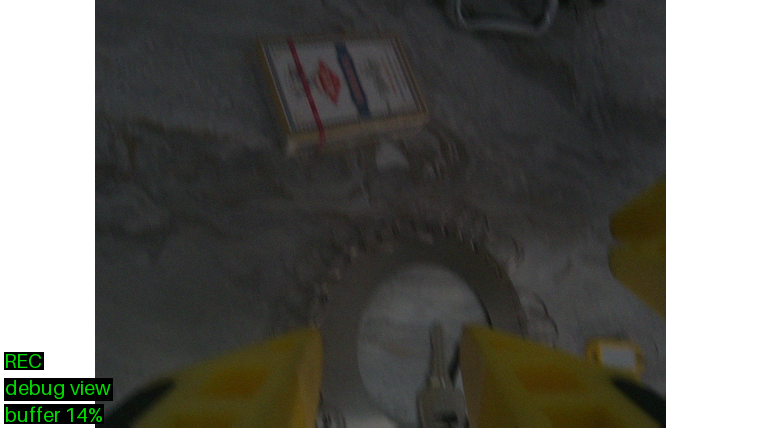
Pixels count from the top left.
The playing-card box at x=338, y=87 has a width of 0.061 metres.
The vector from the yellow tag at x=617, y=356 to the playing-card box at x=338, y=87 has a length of 0.256 metres.
